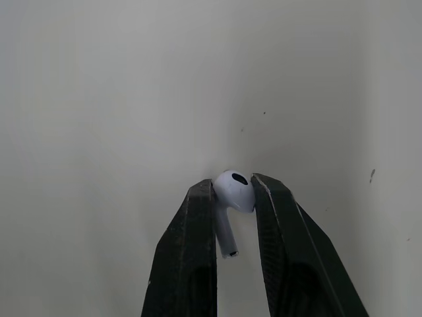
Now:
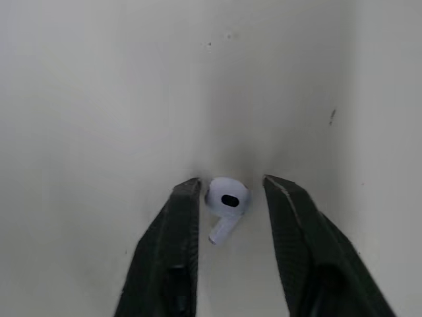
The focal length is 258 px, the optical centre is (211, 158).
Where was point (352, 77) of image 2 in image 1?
[392, 142]
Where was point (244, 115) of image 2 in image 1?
[294, 171]
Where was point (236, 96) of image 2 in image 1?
[288, 155]
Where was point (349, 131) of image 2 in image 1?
[390, 189]
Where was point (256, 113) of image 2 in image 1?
[305, 170]
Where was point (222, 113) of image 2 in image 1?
[275, 169]
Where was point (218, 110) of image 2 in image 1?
[272, 166]
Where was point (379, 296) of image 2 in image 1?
on the gripper
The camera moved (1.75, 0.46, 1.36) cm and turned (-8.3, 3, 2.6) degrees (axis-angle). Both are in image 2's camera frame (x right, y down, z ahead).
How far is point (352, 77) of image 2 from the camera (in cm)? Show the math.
In image 1: (392, 142)
Lens distortion: small
Corrected for the turn = (392, 142) rotated by (8.3, -3, -2.6) degrees = (374, 97)
Shift in x = 374 - 352 = 22 px
Pixels from centre = 374 - 211 = 163 px
Depth = (focal length * move right - pixels from centre * move ahead) / shift = (258 * 1.75 - 163 * 1.36) / 22 = (451.5 - 221.68) / 22 = 229.82 / 22 = 10.4 cm
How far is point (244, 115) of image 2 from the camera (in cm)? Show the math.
In image 1: (294, 171)
Lens distortion: small
Corrected for the turn = (294, 171) rotated by (8.3, -3, -2.6) degrees = (279, 130)
Shift in x = 279 - 244 = 35 px
Pixels from centre = 279 - 211 = 68 px
Depth = (focal length * move right - pixels from centre * move ahead) / shift = (258 * 1.75 - 68 * 1.36) / 35 = (451.5 - 92.48) / 35 = 359.02 / 35 = 10.3 cm
